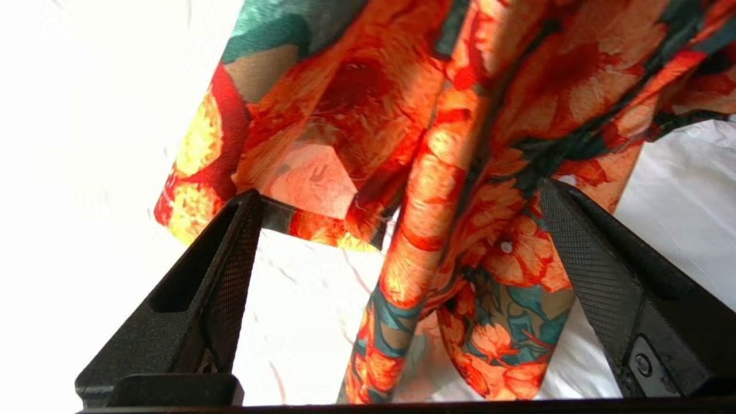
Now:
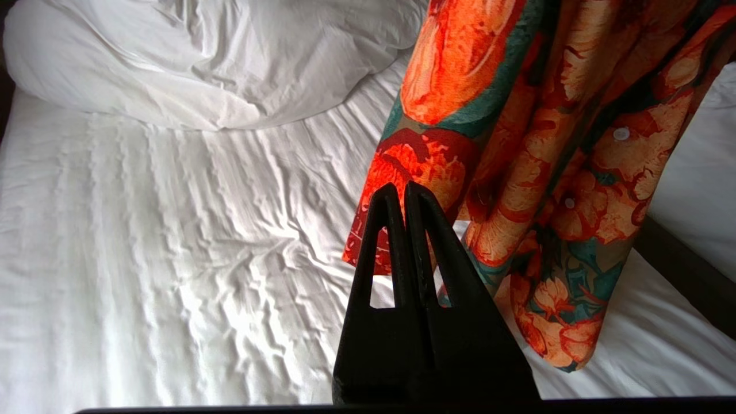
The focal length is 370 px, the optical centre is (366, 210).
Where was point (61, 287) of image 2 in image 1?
out of view
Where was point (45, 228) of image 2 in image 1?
out of view
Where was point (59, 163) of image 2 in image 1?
out of view
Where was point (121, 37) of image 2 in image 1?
out of view
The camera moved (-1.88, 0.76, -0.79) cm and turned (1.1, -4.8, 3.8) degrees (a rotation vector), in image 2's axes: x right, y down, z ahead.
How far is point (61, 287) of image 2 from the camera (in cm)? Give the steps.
In image 1: out of view, so can't triangulate
Depth by eye ≈ 65.7 cm
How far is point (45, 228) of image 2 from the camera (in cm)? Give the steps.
In image 1: out of view, so can't triangulate
Depth by eye ≈ 74.0 cm
